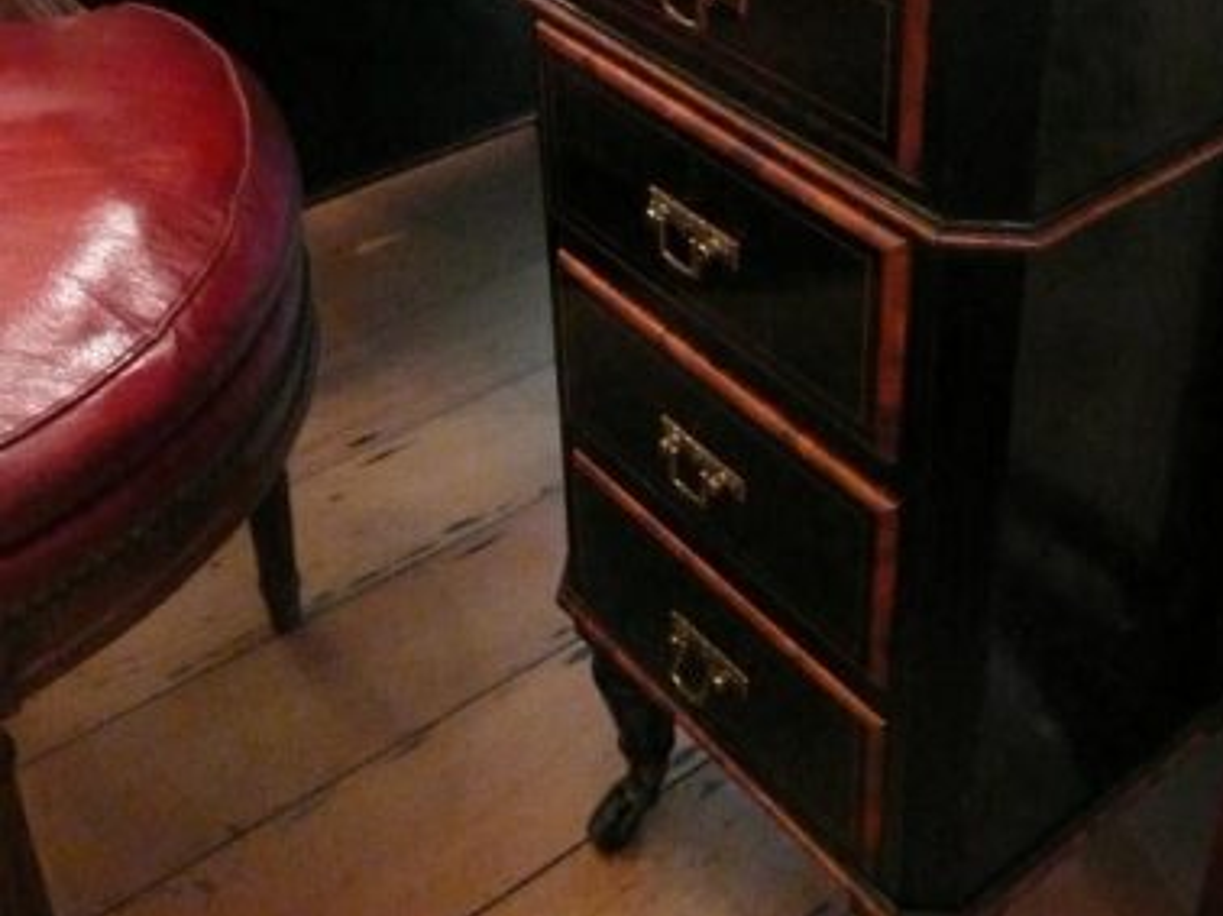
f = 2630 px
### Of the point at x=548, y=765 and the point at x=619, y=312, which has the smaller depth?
the point at x=619, y=312

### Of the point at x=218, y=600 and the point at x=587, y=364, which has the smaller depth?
the point at x=587, y=364

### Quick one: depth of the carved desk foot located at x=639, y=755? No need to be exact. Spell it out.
one hundred ninety-two centimetres

